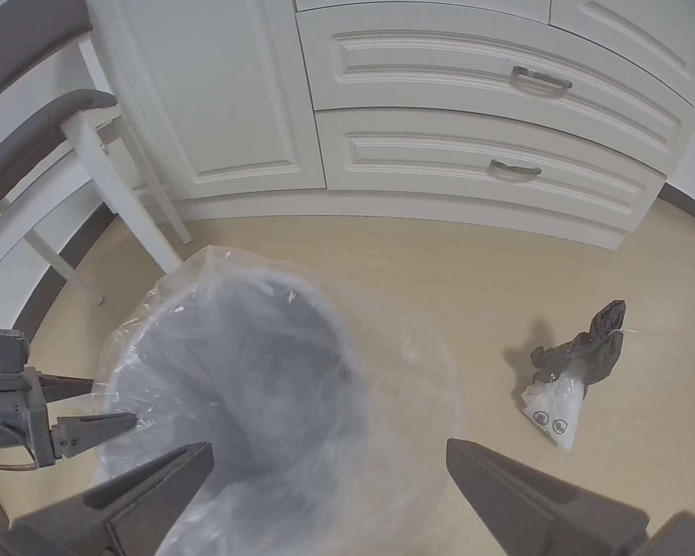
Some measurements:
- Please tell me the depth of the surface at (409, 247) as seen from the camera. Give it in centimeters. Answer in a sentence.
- The picture puts the surface at (409, 247) at a depth of 56.8 centimeters.
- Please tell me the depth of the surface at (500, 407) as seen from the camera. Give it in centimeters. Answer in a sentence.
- The picture puts the surface at (500, 407) at a depth of 33.6 centimeters.
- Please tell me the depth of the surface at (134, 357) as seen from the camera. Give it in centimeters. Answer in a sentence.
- The picture puts the surface at (134, 357) at a depth of 15.8 centimeters.
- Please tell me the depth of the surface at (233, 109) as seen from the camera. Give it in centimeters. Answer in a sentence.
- The picture puts the surface at (233, 109) at a depth of 45.9 centimeters.
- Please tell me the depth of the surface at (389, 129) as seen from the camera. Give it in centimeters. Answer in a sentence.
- The picture puts the surface at (389, 129) at a depth of 46.8 centimeters.
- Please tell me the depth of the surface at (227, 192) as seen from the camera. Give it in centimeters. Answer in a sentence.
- The picture puts the surface at (227, 192) at a depth of 62.8 centimeters.
